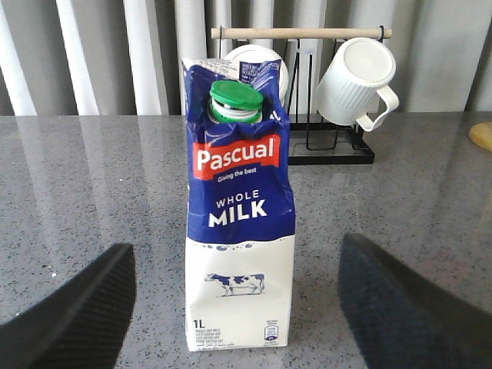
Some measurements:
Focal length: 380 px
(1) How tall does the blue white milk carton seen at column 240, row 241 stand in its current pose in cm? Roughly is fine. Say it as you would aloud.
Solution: Twenty centimetres.
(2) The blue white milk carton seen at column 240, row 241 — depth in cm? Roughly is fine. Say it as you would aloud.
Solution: Twenty-three centimetres.
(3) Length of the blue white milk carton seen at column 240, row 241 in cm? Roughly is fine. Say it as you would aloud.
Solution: Twenty centimetres.
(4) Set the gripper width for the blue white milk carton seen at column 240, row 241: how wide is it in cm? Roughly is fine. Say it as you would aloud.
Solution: Six centimetres.
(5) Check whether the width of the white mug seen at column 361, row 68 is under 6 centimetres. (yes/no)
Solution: No.
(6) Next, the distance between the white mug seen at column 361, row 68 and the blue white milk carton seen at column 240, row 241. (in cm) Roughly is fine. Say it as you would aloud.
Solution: Thirty-three centimetres.
